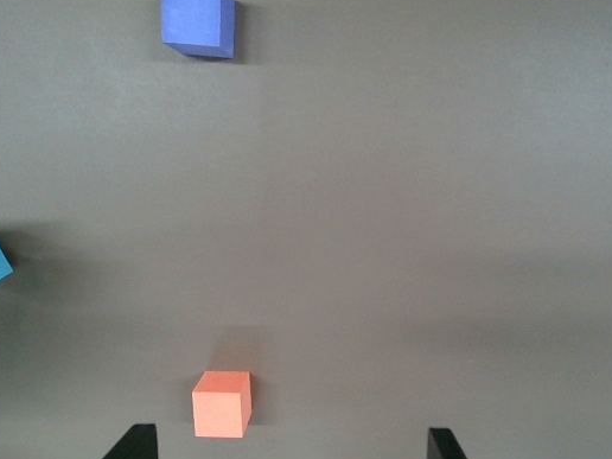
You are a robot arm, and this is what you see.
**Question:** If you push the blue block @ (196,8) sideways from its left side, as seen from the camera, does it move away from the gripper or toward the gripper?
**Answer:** toward the gripper

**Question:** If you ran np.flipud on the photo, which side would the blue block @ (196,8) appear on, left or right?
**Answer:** left

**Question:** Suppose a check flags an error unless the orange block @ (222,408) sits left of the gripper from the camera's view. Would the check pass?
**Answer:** yes

